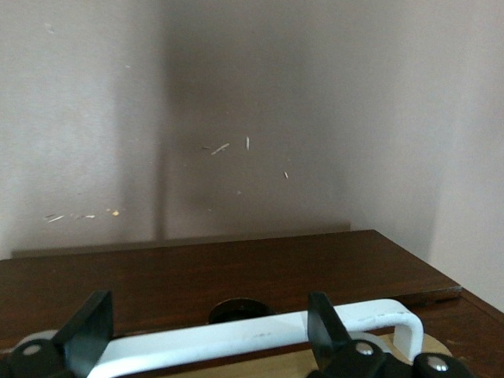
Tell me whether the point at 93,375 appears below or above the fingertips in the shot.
below
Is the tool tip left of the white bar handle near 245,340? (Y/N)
Y
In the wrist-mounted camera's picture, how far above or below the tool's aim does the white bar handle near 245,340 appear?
down by 6 mm
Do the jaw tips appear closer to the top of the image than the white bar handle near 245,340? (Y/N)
Y
